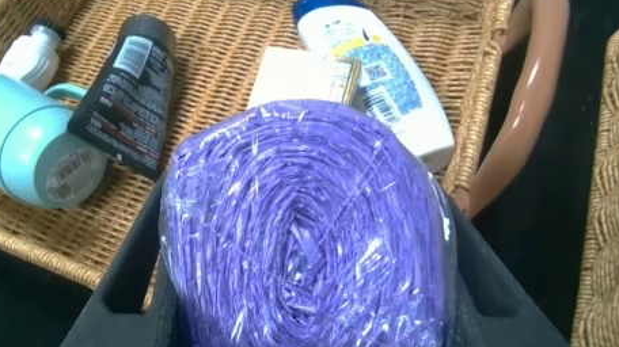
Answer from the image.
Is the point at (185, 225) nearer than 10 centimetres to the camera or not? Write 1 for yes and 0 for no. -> 1
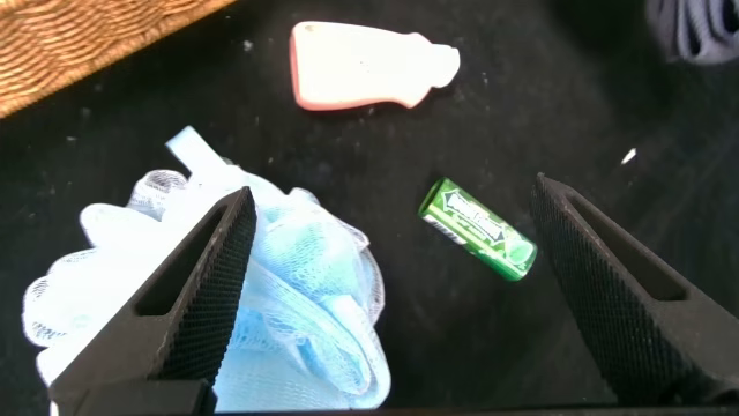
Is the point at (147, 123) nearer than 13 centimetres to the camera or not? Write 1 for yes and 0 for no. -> 0
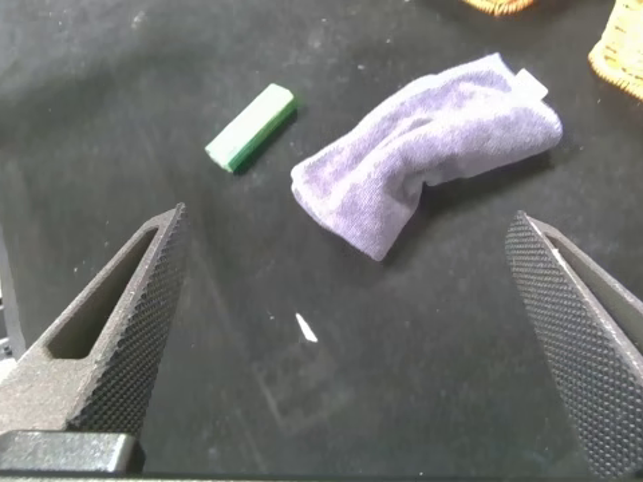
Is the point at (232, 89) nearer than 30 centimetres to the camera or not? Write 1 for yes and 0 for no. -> 0
